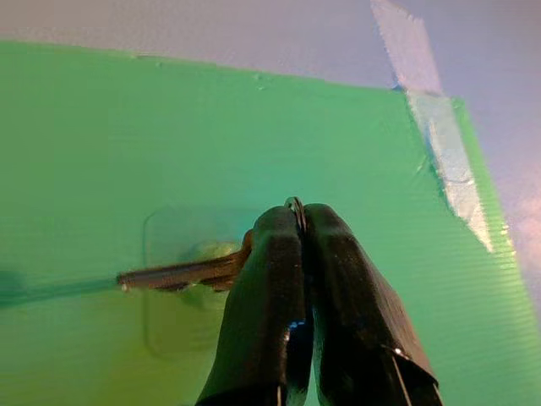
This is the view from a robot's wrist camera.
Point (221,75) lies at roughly 0.165 m from the camera.
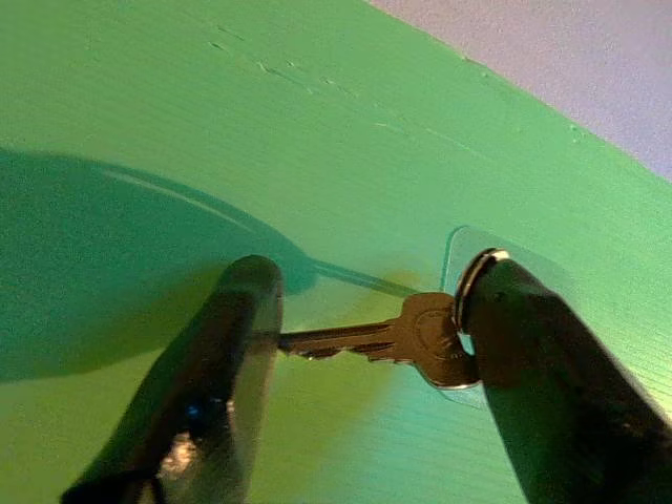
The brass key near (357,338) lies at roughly 0.106 m from the camera.
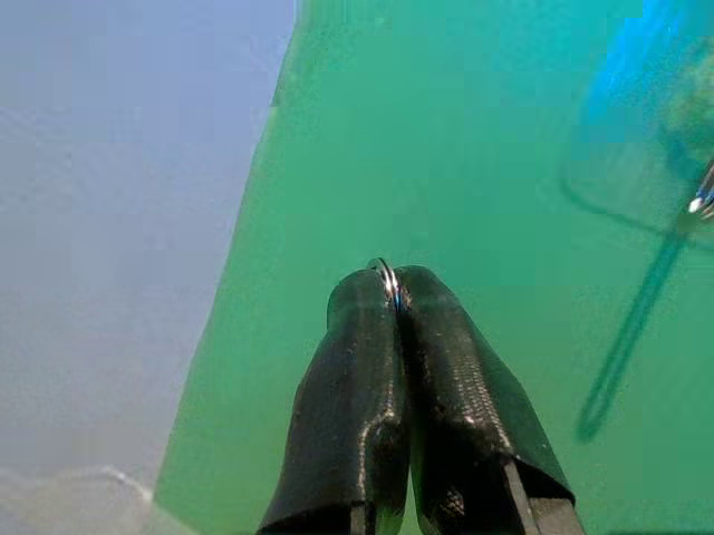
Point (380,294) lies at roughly 0.076 m from the camera.
